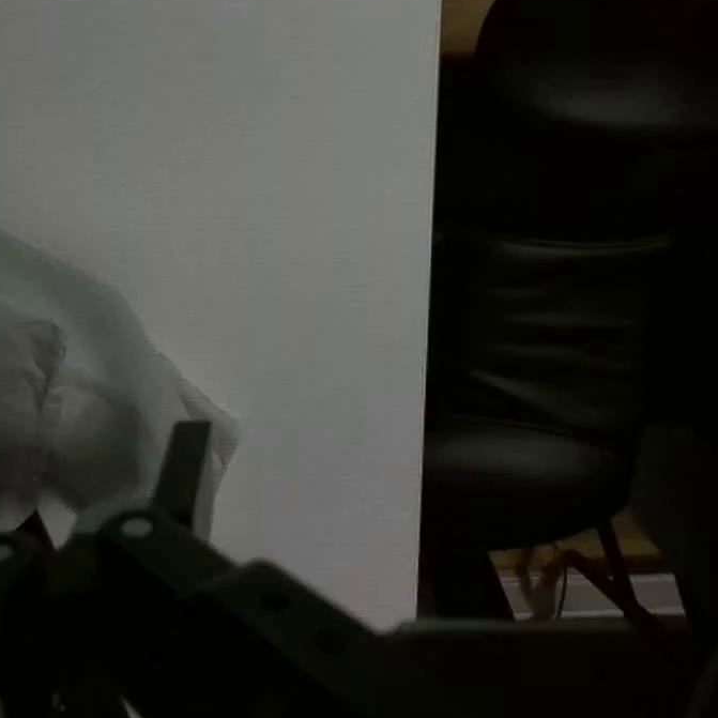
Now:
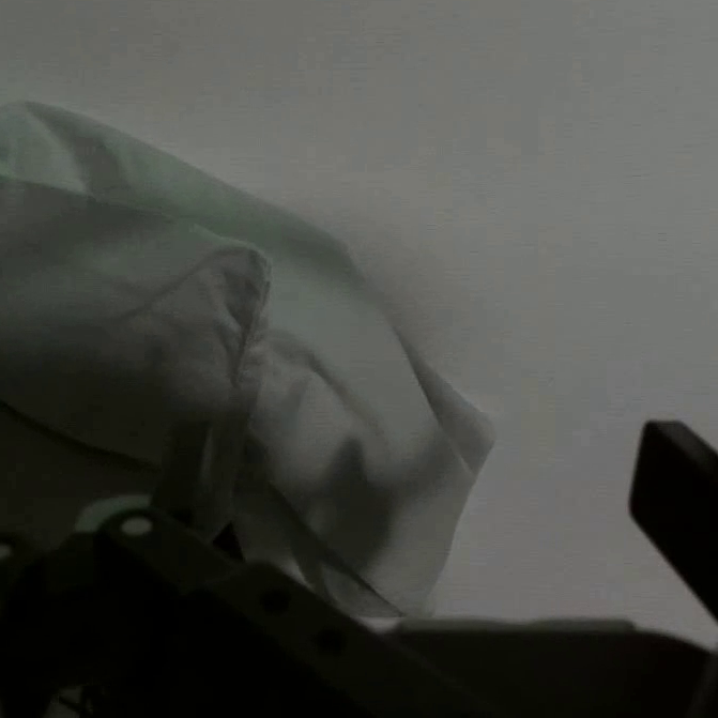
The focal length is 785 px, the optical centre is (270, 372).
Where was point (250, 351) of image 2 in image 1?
[53, 391]
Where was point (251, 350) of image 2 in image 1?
[54, 390]
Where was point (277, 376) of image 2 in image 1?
[72, 402]
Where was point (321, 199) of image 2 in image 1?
[105, 259]
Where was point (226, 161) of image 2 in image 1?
[27, 226]
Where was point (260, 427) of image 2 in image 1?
[59, 441]
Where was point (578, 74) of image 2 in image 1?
[288, 184]
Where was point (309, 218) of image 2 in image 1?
[96, 273]
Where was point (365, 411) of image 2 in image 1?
[140, 425]
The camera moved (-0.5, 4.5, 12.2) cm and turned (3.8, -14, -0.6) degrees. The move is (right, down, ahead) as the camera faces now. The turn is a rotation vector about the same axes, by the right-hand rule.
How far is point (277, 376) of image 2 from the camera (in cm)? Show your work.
Match in image 1: (72, 402)
Lens distortion: small
Corrected for the turn = (72, 402) rotated by (-3.8, 14, 0.6) degrees = (267, 452)
Parallax in y = 452 - 376 = 76 px
Pixels from centre = 452 - 372 = 80 px
Depth = (focal length * move down - pixels from centre * move ahead) / parallax = (785 * 4.5 - 80 * 12.2) / 76 = (3532.5 - 976) / 76 = 2556.5 / 76 = 33.6 cm
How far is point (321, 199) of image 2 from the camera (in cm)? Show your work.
Match in image 1: (105, 259)
Lens distortion: small
Corrected for the turn = (105, 259) rotated by (-3.8, 14, 0.6) degrees = (301, 313)
Parallax in y = 313 - 199 = 114 px
Pixels from centre = 313 - 372 = -59 px
Depth = (focal length * move down - pixels from centre * move ahead) / parallax = (785 * 4.5 - (-59) * 12.2) / 114 = (3532.5 - (-719.8)) / 114 = 4252.3 / 114 = 37.3 cm
